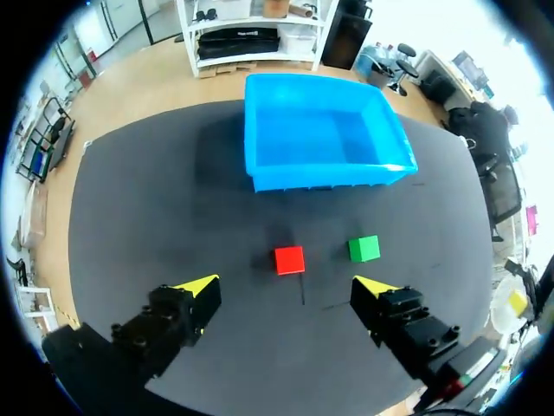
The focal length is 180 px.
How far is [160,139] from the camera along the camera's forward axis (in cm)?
24.4

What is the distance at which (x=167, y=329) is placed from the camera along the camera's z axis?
0.155 feet

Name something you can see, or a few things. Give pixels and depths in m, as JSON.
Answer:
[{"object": "empty box", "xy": [320, 131], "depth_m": 0.273}, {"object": "red cube", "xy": [289, 260], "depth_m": 0.195}, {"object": "green cube", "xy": [363, 248], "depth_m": 0.208}]

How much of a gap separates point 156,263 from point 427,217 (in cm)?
45.2

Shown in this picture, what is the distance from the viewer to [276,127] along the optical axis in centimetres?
26.3

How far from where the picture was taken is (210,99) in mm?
1135

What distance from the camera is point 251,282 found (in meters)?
0.210

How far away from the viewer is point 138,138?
235 mm

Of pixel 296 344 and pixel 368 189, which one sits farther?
pixel 368 189

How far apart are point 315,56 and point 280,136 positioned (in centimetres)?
160.8

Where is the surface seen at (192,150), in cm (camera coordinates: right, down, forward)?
(-14.3, -9.6, 24.5)

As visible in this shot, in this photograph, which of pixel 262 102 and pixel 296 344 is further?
pixel 262 102

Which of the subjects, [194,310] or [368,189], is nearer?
[194,310]

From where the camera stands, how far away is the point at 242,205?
0.233 meters

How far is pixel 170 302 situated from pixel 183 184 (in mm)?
209

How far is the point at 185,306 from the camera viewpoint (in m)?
0.064

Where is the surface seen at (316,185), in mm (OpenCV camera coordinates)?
(42, -35, 241)

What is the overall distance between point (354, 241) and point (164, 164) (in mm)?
302
